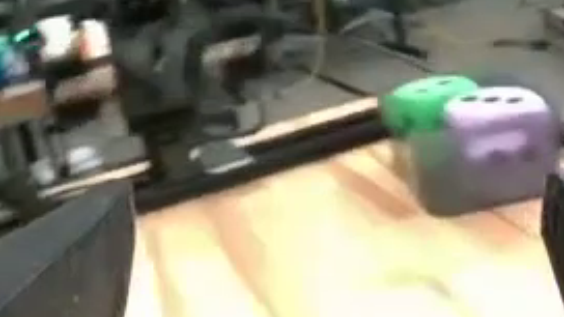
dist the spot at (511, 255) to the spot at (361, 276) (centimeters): 11.5
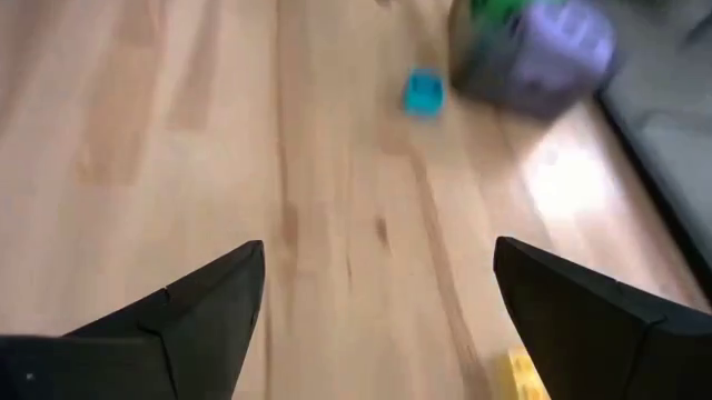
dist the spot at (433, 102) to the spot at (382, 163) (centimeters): 8.0
